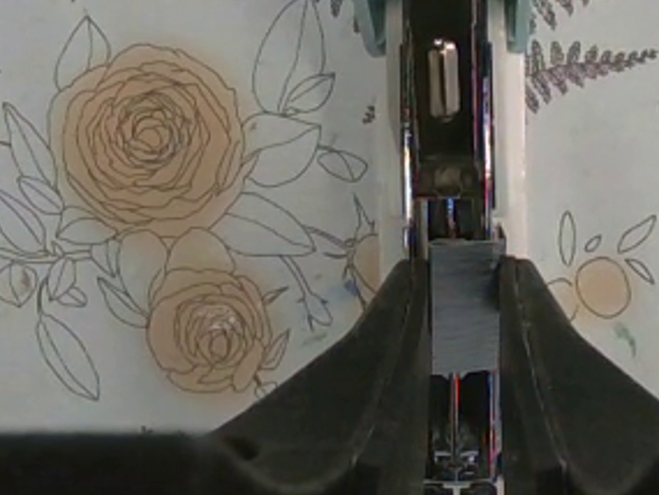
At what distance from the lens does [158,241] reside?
19.7 cm

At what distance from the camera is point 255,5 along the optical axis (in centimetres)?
18.7

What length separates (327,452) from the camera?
0.245 feet

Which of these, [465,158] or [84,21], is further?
[84,21]

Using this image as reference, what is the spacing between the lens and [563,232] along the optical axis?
0.184 meters

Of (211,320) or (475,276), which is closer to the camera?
(475,276)

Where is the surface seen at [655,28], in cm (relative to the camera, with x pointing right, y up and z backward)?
(6.6, 4.4, -17.6)

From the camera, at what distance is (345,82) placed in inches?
7.35

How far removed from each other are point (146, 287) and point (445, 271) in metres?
0.070

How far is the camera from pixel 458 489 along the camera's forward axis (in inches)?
6.68

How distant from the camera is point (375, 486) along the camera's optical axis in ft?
0.206

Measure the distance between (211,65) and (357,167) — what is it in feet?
0.120

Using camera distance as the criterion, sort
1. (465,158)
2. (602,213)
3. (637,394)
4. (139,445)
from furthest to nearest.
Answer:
1. (602,213)
2. (465,158)
3. (637,394)
4. (139,445)

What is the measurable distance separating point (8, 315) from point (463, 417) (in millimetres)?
100

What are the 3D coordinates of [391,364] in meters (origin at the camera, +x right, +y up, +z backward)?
(0.007, -0.012, -0.098)

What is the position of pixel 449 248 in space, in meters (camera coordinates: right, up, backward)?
(0.021, 0.000, -0.158)

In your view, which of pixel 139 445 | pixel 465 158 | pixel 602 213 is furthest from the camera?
pixel 602 213

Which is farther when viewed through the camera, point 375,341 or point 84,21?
point 84,21

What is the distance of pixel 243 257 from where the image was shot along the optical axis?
7.66 inches

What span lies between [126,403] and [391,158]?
76 mm

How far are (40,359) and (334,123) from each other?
0.079 metres

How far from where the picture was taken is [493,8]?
147 millimetres

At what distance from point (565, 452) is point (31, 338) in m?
0.154
